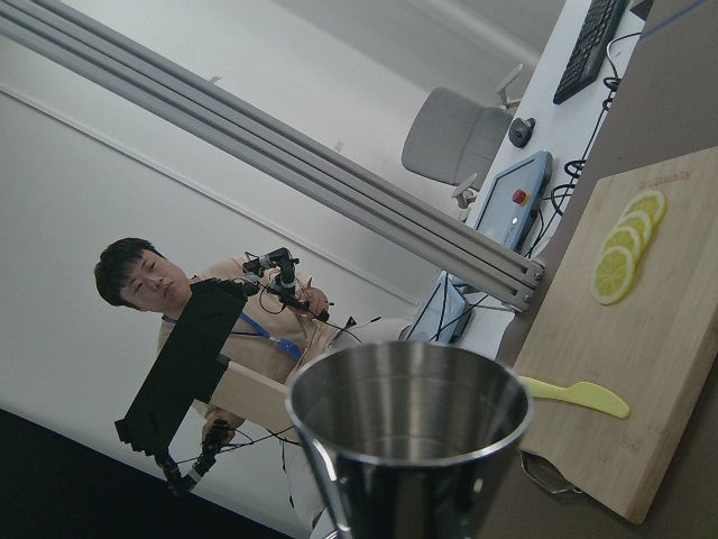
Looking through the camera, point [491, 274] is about 67 centimeters away.
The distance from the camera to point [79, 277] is 234 centimeters.
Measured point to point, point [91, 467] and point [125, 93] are 214 centimeters apart.
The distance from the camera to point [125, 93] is 59 centimeters.
